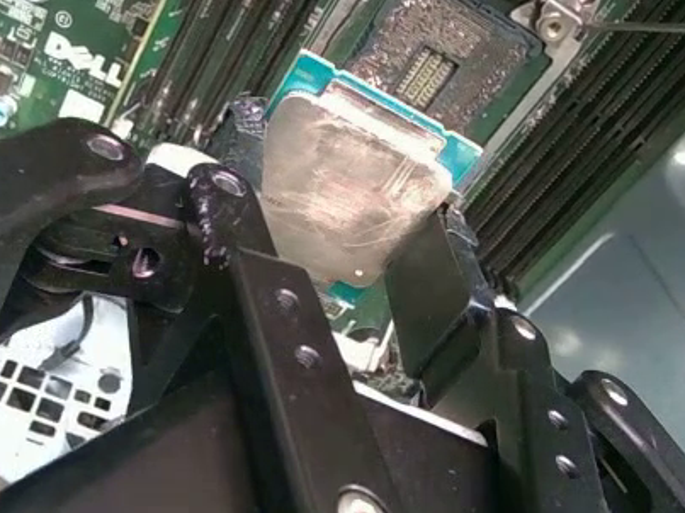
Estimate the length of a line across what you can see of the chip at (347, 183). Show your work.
Physical span ≈ 4.0 cm
Endpoints: (264, 134), (416, 224)
Apparent span = √((416 - 264)² + (224 - 134)²) = 177 px
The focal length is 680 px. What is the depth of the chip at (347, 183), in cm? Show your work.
Distance = focal length · physical span / apparent span = 680 · 4.0 / 177 = 15.4 cm
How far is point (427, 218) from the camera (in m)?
0.150
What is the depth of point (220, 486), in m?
0.066
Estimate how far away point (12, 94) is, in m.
0.228
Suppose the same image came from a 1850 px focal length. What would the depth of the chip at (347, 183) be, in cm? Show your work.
Distance = focal length · physical span / apparent span = 1850 · 4.0 / 177 = 41.8 cm
